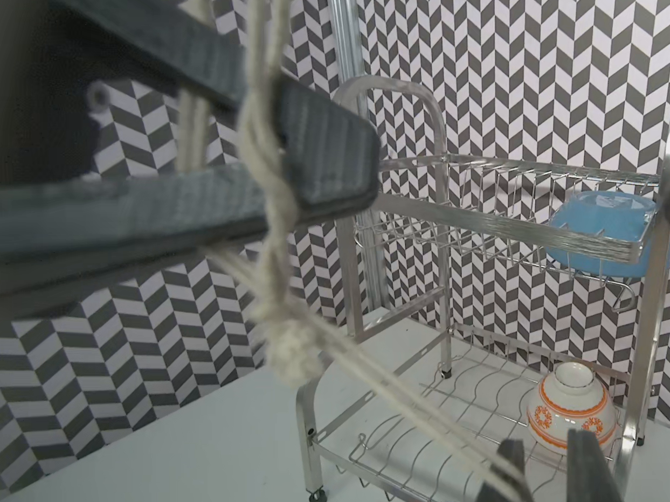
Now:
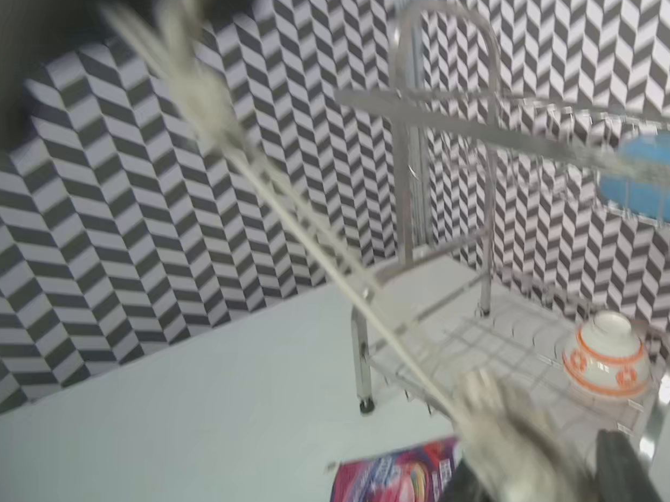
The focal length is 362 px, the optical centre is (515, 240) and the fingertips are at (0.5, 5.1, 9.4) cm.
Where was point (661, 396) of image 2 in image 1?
[624, 443]
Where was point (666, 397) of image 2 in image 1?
[626, 448]
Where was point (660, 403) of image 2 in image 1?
[623, 449]
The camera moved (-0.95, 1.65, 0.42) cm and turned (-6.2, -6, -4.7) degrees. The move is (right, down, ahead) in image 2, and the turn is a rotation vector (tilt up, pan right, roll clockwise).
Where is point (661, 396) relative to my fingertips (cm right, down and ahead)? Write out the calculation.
Same point in image 1: (624, 443)
Lens distortion: small, but non-square pixels can throw off triangulation
Estimated depth ≈ 29.3 cm
Right of the camera ≈ 11.8 cm
Down from the camera ≈ 11.8 cm
From the fingertips = (right, down, depth) - fingertips = (11.8, 11.8, 29.3) - (0.5, 5.1, 9.4) = (11.3, 6.7, 19.9) cm
Between the fingers? no
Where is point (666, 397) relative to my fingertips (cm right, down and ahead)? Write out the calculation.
Same point in image 1: (626, 448)
Lens distortion: small, but non-square pixels can throw off triangulation
Estimated depth ≈ 29.2 cm
Right of the camera ≈ 12.1 cm
Down from the camera ≈ 11.8 cm
From the fingertips = (right, down, depth) - fingertips = (12.1, 11.8, 29.2) - (0.5, 5.1, 9.4) = (11.6, 6.7, 19.8) cm
Between the fingers? no
